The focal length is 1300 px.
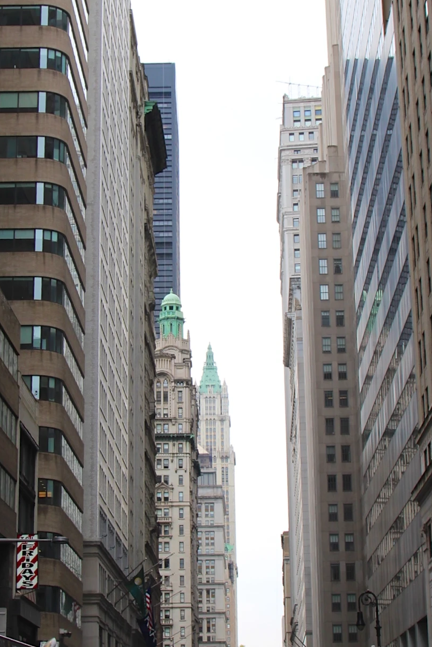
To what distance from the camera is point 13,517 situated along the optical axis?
62.5 meters

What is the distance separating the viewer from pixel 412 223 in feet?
253

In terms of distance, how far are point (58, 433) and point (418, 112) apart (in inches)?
1080

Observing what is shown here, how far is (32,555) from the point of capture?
165 ft

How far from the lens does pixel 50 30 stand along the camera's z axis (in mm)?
75511

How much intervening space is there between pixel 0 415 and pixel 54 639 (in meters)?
13.5

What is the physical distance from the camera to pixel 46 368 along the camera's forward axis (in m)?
72.8

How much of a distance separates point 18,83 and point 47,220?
8.44 metres

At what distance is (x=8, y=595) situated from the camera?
204ft

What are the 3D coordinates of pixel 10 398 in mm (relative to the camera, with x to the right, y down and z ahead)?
(-9891, 3638, 62663)

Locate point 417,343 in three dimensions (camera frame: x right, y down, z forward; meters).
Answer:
(11.79, 1.15, 76.48)

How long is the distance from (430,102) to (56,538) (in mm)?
31229

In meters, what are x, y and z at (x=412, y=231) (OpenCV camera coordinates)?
(11.68, -5.45, 77.16)

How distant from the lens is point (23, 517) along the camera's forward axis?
68.5 metres

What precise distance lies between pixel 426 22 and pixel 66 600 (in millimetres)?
38148

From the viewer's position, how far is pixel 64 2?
77008 mm

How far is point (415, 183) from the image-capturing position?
76.0 meters
